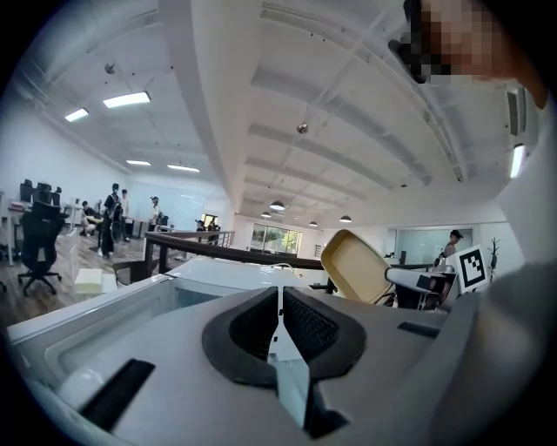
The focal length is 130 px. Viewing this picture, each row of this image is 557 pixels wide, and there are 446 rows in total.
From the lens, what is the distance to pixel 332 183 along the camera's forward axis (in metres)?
5.240

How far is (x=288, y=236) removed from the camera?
632.3 centimetres

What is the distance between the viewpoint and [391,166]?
10.660 feet

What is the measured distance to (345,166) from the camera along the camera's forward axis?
3709 millimetres

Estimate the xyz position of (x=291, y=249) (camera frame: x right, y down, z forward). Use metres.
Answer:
(0.570, 1.322, 6.248)

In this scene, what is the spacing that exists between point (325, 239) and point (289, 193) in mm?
2918

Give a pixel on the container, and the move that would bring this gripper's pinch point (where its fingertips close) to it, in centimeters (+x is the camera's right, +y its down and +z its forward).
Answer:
[355, 267], offset (16.6, 5.2, 16.1)

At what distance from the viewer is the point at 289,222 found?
6.512 metres

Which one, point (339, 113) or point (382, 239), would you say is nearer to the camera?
point (339, 113)

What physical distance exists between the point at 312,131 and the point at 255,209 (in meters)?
4.396

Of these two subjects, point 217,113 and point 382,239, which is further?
point 382,239

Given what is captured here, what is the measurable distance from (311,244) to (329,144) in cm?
457.2

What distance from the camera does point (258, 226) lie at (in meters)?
6.245

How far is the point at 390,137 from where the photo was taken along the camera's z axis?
2193 millimetres

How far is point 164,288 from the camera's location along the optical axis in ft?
0.823

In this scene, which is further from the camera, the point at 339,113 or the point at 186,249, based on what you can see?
the point at 339,113

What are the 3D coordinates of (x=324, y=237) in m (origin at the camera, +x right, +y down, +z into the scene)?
(2.239, 0.772, 6.480)

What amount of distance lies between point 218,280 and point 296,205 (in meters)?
6.506
